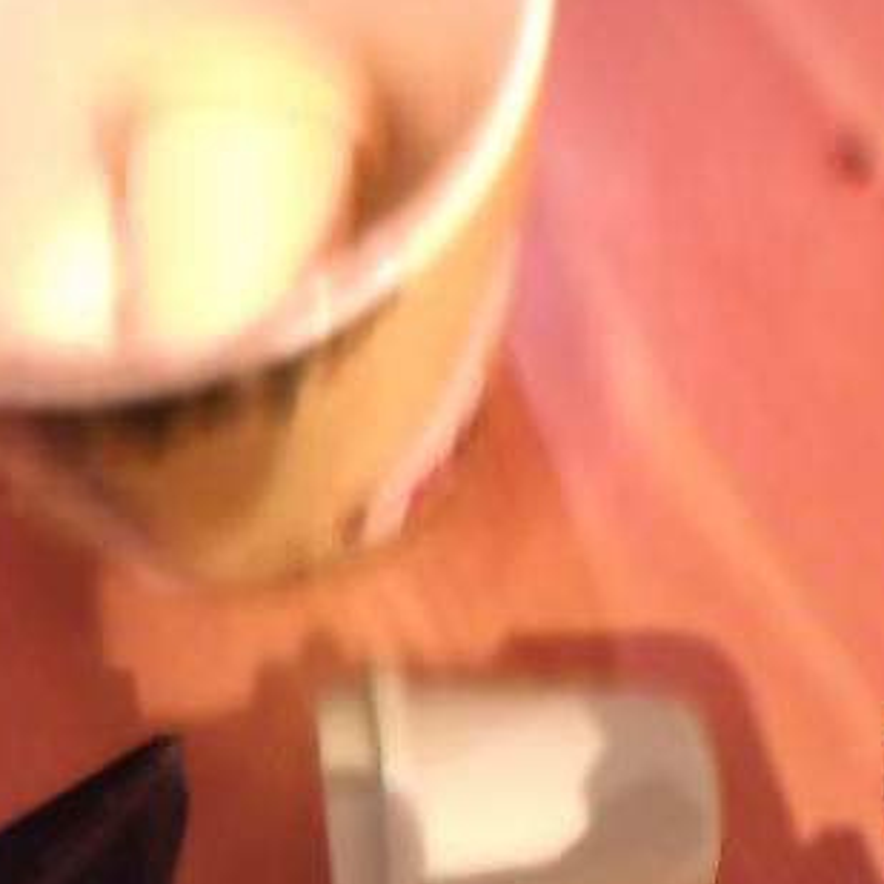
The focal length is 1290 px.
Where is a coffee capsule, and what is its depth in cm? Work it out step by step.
Pixel: (516, 822)
Edge pixels: (328, 844), (721, 807)
Apparent span = √((721 − 328)² + (844 − 807)²) = 395 px
True span ≈ 4.5 cm
Distance = focal length × true span ÷ apparent span = 1290 × 4.5 ÷ 395 = 14.7 cm
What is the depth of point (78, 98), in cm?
17.2
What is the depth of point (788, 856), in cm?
16.4
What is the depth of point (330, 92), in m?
0.165
